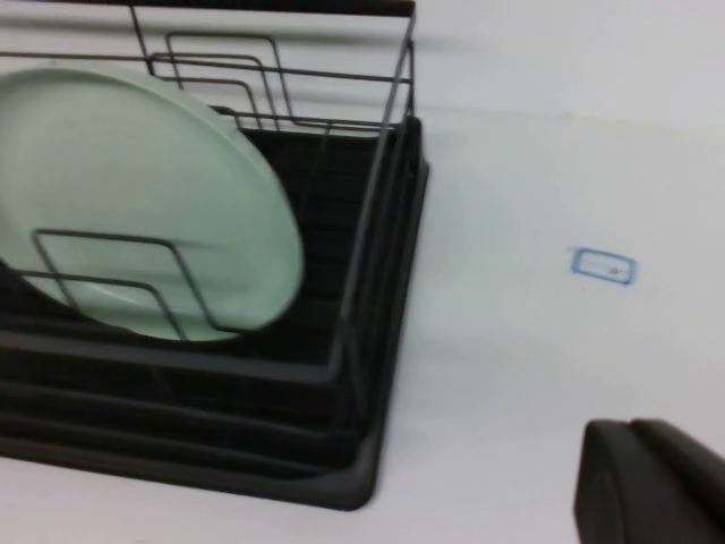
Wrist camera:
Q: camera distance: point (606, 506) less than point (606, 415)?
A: Yes.
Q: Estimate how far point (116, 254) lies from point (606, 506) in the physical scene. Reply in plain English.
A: It's about 33.9 cm.
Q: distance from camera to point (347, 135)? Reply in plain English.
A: Depth: 54.0 cm.
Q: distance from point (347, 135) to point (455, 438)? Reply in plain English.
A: Estimated: 26.2 cm.
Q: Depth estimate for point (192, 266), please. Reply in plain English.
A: That's 38.4 cm.
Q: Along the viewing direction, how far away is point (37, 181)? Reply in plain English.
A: 35.8 cm.
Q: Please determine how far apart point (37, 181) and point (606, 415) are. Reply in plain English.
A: Looks like 33.6 cm.
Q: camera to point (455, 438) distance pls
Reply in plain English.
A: Its depth is about 38.9 cm.
